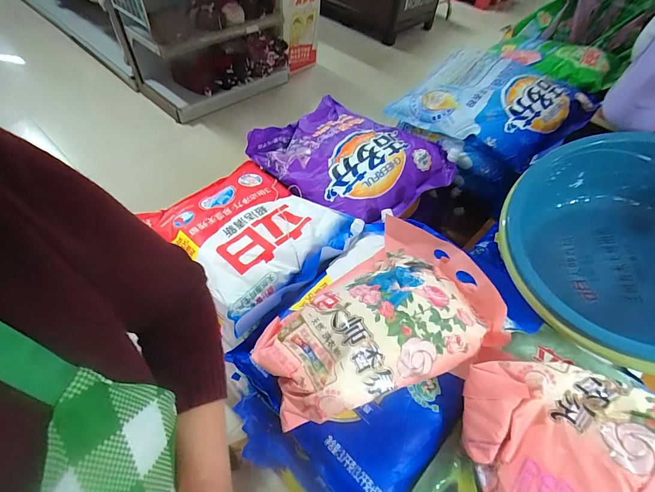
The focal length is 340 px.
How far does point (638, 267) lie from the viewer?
61.0 cm

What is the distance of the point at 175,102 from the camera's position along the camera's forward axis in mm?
2091

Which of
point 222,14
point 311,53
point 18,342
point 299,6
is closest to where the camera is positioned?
point 18,342

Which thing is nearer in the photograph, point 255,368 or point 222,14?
point 255,368

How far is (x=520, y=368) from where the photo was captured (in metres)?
0.415

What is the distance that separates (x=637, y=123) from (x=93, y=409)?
2.759ft

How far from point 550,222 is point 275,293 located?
579 millimetres

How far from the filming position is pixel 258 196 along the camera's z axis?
78.5 centimetres

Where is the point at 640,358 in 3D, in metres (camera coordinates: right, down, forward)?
(0.429, 0.154, 0.459)

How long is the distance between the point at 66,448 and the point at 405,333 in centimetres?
35.1

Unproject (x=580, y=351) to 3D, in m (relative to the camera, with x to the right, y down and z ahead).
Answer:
(0.422, 0.176, 0.559)

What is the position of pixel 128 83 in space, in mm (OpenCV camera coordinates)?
(-1352, -1107, 2279)

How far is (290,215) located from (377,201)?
8.21 inches

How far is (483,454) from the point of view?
16.76 inches

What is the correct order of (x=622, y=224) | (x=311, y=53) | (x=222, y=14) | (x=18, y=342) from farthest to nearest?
(x=311, y=53) > (x=222, y=14) > (x=622, y=224) > (x=18, y=342)

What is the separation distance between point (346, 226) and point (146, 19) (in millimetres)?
1660

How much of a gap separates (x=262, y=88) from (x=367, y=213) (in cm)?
199.8

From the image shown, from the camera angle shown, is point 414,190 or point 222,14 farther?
point 222,14

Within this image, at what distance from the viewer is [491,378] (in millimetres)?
423

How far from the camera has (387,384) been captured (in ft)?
1.383

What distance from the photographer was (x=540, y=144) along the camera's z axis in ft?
2.482

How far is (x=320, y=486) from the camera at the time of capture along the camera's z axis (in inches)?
24.77

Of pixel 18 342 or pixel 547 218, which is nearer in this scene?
pixel 18 342
